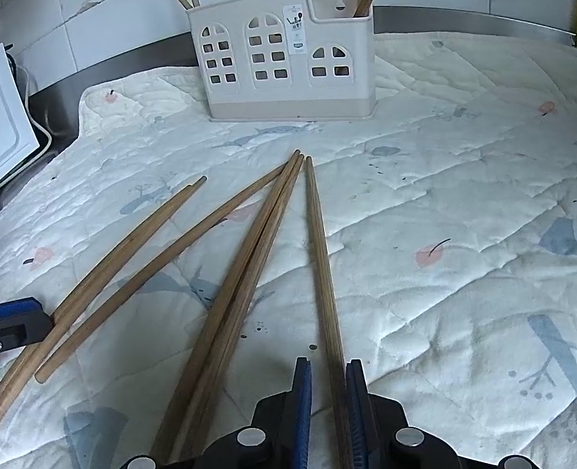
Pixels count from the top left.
(1) In this photo, does the point at (56, 254) lie less than 600 millimeters from the point the shot was taken from?
Options: Yes | No
Solution: Yes
(2) Determine whether the single stick near (323, 258) is positioned farther from the camera than the point at (390, 349).
Options: No | Yes
Solution: Yes
(3) Let me check the distance from the point at (168, 384) to the single stick near (323, 258).
Options: 203 millimeters | 99 millimeters | 48 millimeters | 23 millimeters
Solution: 99 millimeters
(4) If I'm looking through this camera, how far away is the point at (168, 384)?
Options: 316 millimeters | 211 millimeters | 141 millimeters
Solution: 141 millimeters
(5) How far is the point at (37, 378) to the point at (390, 349)?
Options: 299 millimeters | 472 millimeters | 189 millimeters
Solution: 189 millimeters
(6) How much distance separates the camera from the point at (37, 378)?
Options: 306 millimeters | 151 millimeters
Solution: 151 millimeters
(7) Tell me if the point at (486, 327) is farther away than the point at (329, 282).
Options: No | Yes
Solution: No
